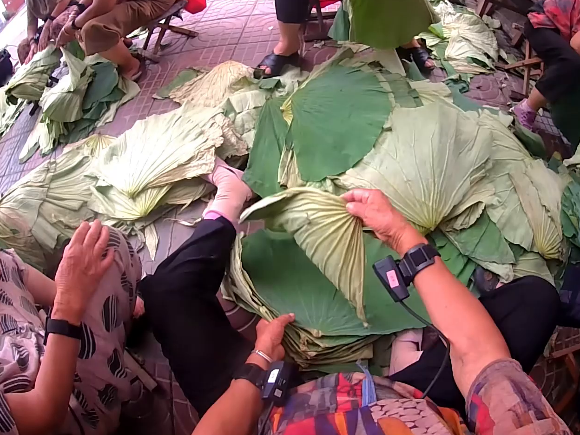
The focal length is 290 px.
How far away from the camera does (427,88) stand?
792 millimetres

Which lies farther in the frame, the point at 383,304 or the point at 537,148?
the point at 537,148

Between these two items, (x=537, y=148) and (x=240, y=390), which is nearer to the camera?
(x=240, y=390)

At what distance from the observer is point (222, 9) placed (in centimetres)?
127.6

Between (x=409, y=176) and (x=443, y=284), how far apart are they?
404 mm

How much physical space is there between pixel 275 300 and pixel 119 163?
2.365 ft

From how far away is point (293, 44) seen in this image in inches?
37.16

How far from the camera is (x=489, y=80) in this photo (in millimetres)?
954

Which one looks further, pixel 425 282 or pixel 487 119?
pixel 487 119

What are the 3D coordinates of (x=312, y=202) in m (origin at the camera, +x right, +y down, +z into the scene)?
(0.041, -0.026, 0.517)

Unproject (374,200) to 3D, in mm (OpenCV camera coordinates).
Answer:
(132, -27, 433)

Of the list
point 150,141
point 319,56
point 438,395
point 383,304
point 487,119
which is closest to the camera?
point 438,395

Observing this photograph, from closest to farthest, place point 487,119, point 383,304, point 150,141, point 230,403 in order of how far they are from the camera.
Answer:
point 230,403, point 383,304, point 487,119, point 150,141

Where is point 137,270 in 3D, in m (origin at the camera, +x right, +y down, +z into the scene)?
(-0.348, 0.117, 0.571)

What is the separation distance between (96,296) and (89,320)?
47 millimetres

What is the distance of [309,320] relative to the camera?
564mm

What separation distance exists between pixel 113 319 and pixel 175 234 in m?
0.39

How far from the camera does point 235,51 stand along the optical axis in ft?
3.61

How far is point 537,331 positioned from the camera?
24.9 cm

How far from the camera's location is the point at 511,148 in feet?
2.19

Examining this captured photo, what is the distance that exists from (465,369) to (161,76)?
4.567ft

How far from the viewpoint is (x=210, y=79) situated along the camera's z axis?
1007 mm

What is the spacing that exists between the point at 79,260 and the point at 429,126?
2.752ft
